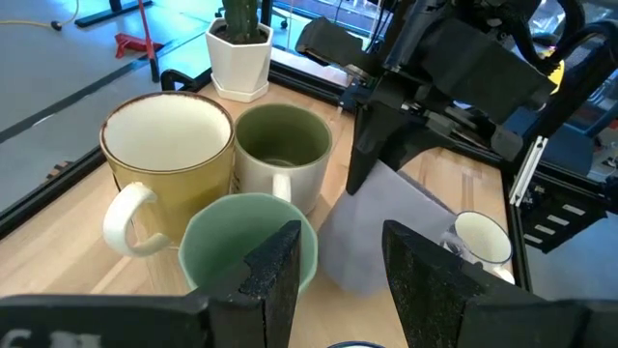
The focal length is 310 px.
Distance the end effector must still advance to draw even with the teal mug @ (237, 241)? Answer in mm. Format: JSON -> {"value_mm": 130}
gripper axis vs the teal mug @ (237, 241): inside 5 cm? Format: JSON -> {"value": false}
